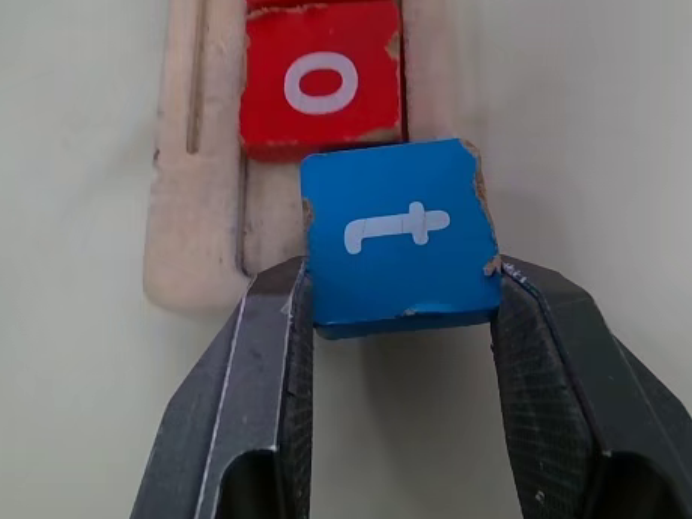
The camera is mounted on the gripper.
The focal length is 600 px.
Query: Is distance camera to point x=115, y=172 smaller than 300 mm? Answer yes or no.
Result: yes
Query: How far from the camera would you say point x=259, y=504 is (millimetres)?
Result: 64 mm
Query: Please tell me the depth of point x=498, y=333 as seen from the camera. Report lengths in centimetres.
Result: 8.9 cm
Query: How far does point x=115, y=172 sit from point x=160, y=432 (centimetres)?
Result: 7.4 cm
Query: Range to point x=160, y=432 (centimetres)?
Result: 6.3 cm
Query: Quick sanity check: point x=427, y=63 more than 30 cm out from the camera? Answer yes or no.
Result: no
